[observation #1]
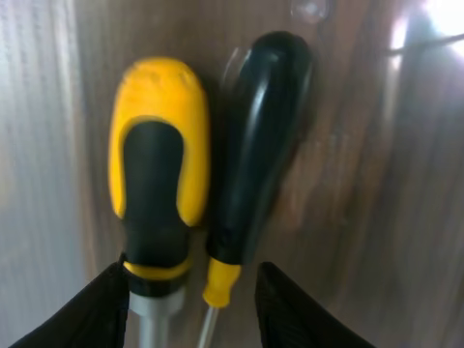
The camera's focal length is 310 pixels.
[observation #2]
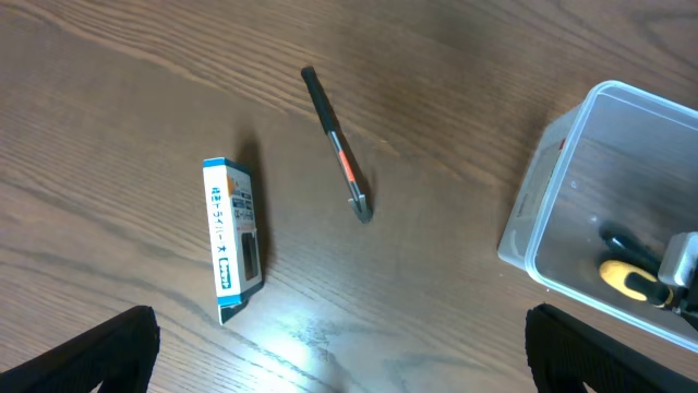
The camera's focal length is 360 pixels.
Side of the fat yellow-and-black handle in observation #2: right.
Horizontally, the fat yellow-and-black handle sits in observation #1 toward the left.
